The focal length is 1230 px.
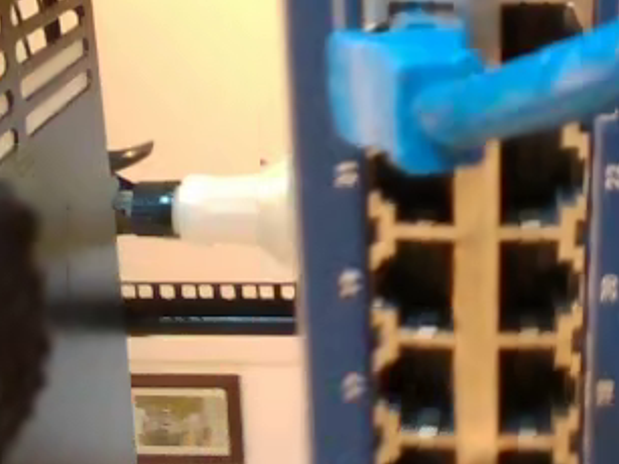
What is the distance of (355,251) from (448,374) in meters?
0.02

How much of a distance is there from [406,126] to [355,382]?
53mm

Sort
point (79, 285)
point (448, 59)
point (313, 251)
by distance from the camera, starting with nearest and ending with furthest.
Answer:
point (448, 59) → point (313, 251) → point (79, 285)

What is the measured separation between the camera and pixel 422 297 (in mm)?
153

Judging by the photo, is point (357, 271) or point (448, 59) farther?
point (357, 271)

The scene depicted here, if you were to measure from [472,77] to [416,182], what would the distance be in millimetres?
45

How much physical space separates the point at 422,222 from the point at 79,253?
410 mm

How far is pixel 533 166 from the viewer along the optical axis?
5.71 inches

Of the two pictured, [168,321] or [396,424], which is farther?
[168,321]

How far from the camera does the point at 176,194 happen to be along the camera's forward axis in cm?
65.2

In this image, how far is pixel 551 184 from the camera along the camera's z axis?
0.477ft

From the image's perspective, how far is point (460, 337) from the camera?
15.0 cm

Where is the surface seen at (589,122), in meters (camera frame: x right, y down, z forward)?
(0.032, -0.013, 0.138)

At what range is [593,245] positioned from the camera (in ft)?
0.47

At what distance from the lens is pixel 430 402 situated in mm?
158

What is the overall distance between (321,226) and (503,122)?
5.5 centimetres

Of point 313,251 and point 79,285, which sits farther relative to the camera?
point 79,285

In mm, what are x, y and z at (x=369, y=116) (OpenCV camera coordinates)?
(6, -11, 120)

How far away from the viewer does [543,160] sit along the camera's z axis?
0.14 metres

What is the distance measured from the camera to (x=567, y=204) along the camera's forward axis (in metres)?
0.14

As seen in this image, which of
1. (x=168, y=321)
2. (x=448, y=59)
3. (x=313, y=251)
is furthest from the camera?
(x=168, y=321)

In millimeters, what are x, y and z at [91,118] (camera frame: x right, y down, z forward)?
(-94, -50, 544)
